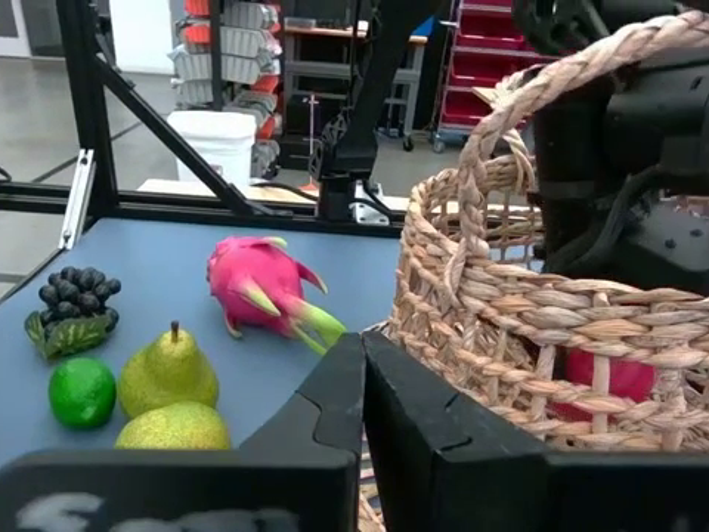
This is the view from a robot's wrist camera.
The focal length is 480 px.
Operator: How far from the camera would you say the apple @ x=631, y=380 is? Tell me briefly.
Robot: Roughly 21.2 cm.
Operator: How far from the camera would you say the surface at x=371, y=155 is? Tell me briefly.
Robot: Roughly 67.9 cm.
Operator: How far from the camera would you say the surface at x=204, y=296 is? Tell me briefly.
Robot: Roughly 54.4 cm.
Operator: How far from the camera would you say the surface at x=14, y=415 is? Tell me briefly.
Robot: Roughly 36.1 cm.
Operator: How far from the camera would you say the surface at x=542, y=324 is? Tell me briefly.
Robot: Roughly 21.9 cm.
